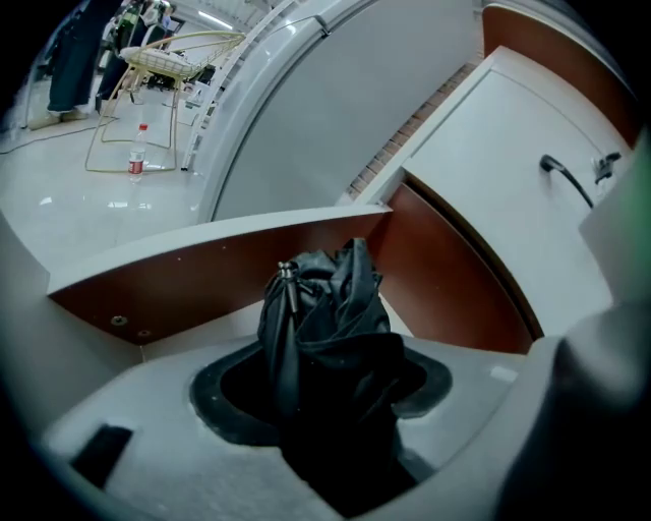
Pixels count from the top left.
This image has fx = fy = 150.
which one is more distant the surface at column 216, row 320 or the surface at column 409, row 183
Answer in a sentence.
When the surface at column 216, row 320 and the surface at column 409, row 183 are compared by camera distance, the farther is the surface at column 409, row 183.
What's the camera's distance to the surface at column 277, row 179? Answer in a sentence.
From where the picture was taken, the surface at column 277, row 179 is about 0.449m away.
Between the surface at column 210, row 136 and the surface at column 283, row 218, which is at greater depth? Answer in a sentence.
Comparing the surface at column 283, row 218 and the surface at column 210, row 136, the more distant object is the surface at column 210, row 136.
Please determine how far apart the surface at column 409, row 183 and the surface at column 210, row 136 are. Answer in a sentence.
The segment joining the surface at column 409, row 183 and the surface at column 210, row 136 has a length of 0.649m.
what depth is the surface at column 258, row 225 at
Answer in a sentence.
Along the camera's viewing axis, the surface at column 258, row 225 is 0.077m out.
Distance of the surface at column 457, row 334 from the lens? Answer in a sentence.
The depth at the surface at column 457, row 334 is 0.142m.
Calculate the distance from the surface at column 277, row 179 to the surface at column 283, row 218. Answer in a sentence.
Taking depth into account, the surface at column 277, row 179 and the surface at column 283, row 218 are 0.445m apart.
